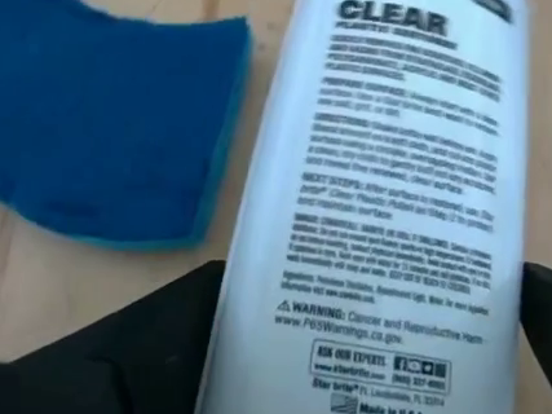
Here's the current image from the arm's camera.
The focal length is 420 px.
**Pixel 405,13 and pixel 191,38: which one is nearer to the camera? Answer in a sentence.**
It's pixel 405,13.

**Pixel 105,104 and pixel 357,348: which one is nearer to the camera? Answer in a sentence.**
It's pixel 357,348.

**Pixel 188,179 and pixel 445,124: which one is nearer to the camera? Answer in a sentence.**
It's pixel 445,124.

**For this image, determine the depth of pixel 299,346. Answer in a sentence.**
It's about 8 centimetres away.

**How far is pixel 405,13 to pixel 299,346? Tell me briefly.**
About 7 centimetres.

